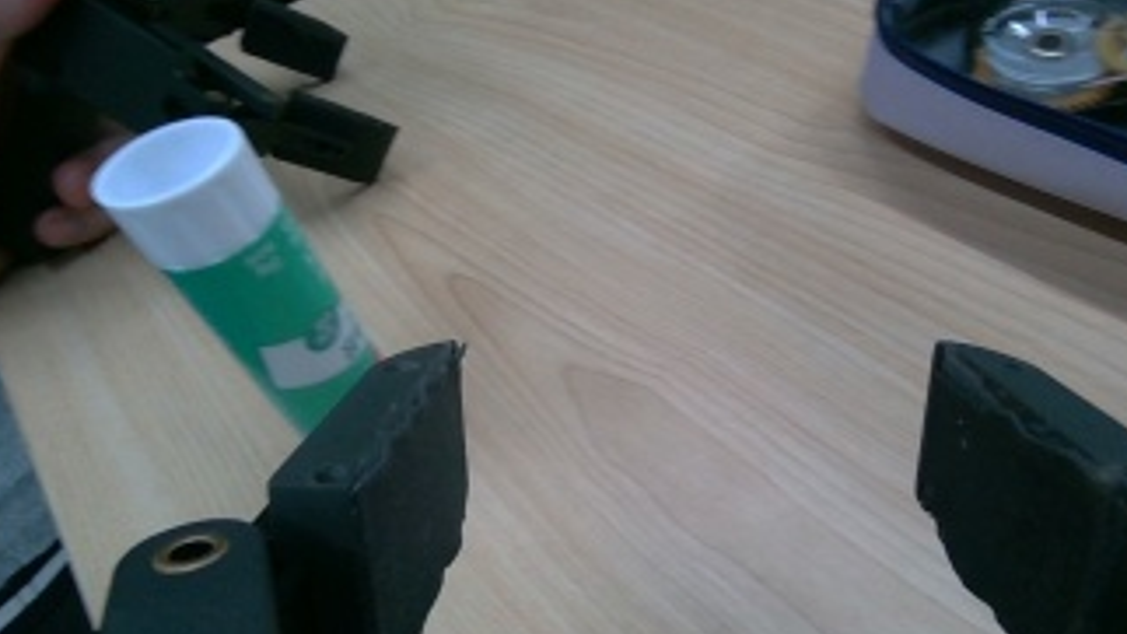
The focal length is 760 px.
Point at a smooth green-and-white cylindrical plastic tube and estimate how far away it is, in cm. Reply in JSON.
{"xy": [183, 187], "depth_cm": 12.2}
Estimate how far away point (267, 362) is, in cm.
14.9
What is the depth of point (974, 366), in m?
0.09
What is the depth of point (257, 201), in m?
0.13
